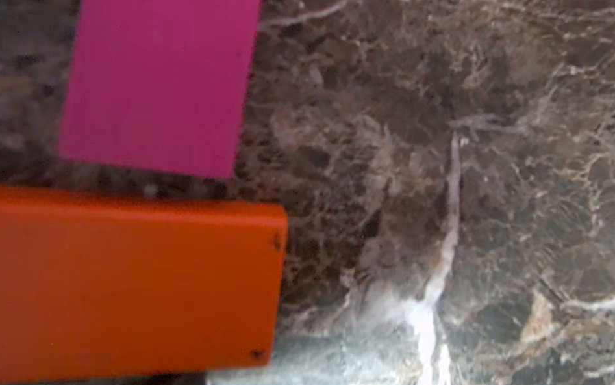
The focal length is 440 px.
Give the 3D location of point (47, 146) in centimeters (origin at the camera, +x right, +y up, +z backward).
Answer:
(-4.8, 0.9, -9.9)

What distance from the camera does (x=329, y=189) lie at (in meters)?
0.111

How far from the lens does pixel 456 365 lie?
0.125 metres

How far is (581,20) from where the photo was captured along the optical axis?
114 millimetres

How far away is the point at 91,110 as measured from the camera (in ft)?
0.278

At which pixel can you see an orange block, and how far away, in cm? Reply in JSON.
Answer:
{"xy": [76, 283], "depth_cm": 9.0}

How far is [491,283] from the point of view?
12.3 cm

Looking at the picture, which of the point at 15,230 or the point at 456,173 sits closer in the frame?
the point at 15,230

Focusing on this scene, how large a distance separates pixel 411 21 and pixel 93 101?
0.231 ft

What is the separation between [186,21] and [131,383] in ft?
0.239

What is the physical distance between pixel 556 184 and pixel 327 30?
0.081 metres

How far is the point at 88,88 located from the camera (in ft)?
0.276

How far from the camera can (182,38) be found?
0.279ft

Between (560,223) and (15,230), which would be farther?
(560,223)

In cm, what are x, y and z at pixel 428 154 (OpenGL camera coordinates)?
(3.2, 1.0, -11.3)

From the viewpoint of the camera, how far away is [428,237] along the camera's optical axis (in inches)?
4.61
